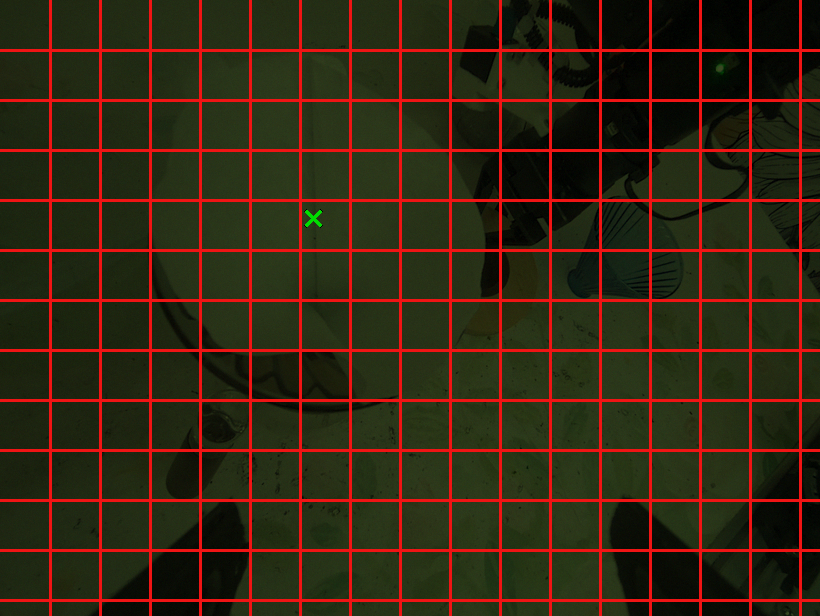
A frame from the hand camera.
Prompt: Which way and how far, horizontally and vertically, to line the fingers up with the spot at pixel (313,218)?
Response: In the plane perpendicular to the gripper's axis, the tool must move to align with the spot at pixel (313,218) by 49 millimetres left and 46 millimetres up.

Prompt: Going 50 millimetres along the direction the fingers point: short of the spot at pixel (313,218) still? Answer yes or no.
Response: yes

